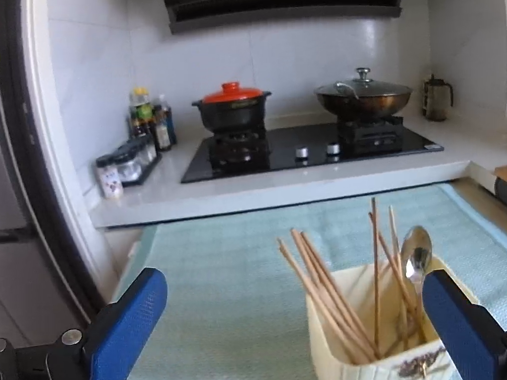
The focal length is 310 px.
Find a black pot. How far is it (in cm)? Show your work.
Pixel: (244, 114)
Edge pixels: (201, 118), (264, 109)
Size in the image = √((264 - 201)² + (118 - 109)²) = 64 px
True size ≈ 19.5 cm
Distance from the camera = focal length · true size / size in the image = 310 · 19.5 / 64 = 94.5 cm
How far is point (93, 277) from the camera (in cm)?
66.9
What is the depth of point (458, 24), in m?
0.940
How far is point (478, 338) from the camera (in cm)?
6.5
